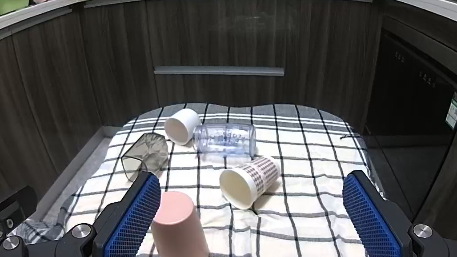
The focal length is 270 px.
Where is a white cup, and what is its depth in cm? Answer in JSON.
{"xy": [246, 182], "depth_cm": 41.0}
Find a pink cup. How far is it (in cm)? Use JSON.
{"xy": [179, 238], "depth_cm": 29.1}
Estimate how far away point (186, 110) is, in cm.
61.9
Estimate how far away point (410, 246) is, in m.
0.067
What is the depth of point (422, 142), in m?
0.707
